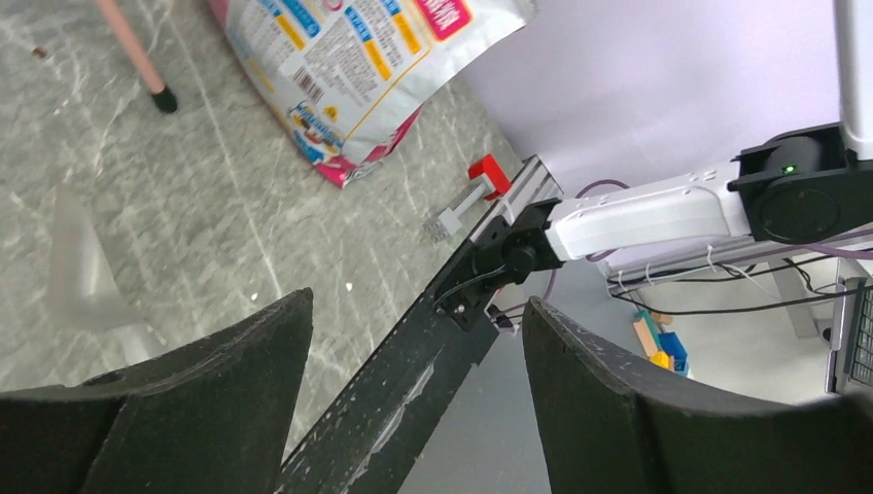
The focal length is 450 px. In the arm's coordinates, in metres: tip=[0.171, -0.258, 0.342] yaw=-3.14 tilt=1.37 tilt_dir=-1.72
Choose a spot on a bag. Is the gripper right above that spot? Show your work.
Bag: at (347, 61)
Spot straight below the gripper: (195, 391)
Gap right in the image ≈ 0.025 m
Gap up in the image ≈ 0.257 m
Image right, in the arm's axes = (cos(yaw), sin(yaw)) = (cos(-3.14), sin(-3.14)) = (-1.000, -0.002)
Image up, in the arm's axes = (-sin(yaw), cos(yaw)) = (0.002, -1.000)
Move = gap right * image right + gap up * image up = 0.025 * (-1.000, -0.002) + 0.257 * (0.002, -1.000) = (-0.024, -0.257) m
Target = tip + move = (0.171, -0.258) + (-0.024, -0.257) = (0.147, -0.515) m
Length of the move = sqrt((-0.024)^2 + (-0.257)^2) = 0.258 m
Lined up (within 0.02 m)? 0.258 >= 0.02, so no
